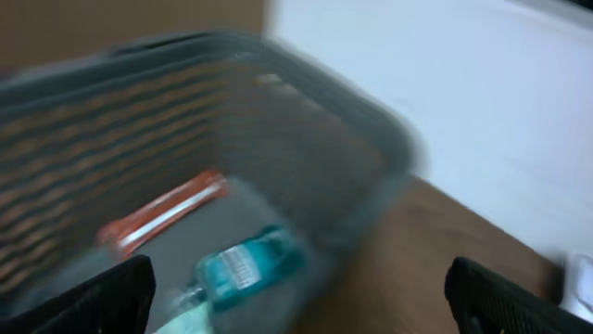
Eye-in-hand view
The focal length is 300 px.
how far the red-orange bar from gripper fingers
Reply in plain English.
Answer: My estimate: 40.6 cm.
